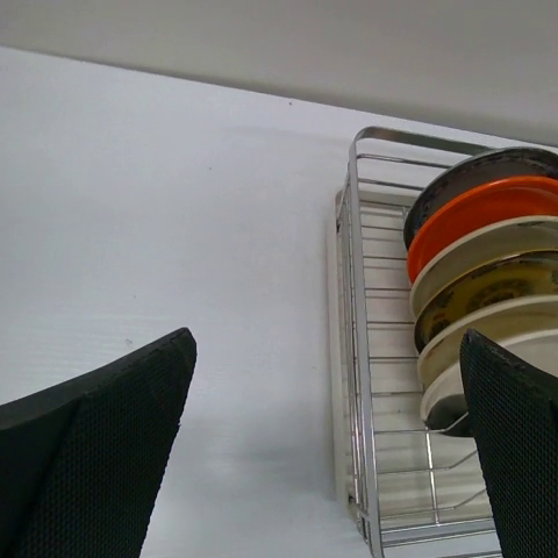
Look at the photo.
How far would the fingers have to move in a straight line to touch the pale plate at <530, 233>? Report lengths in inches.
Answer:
9.1 inches
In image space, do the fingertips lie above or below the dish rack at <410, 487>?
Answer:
above
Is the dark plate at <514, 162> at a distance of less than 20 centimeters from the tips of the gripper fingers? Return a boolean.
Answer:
false
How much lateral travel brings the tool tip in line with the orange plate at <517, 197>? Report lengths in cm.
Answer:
right 13.3 centimeters
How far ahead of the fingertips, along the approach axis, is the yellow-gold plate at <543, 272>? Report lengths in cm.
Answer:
14.7 centimeters
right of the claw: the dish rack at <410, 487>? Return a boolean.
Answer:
true
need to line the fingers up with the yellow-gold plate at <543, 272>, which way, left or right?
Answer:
right
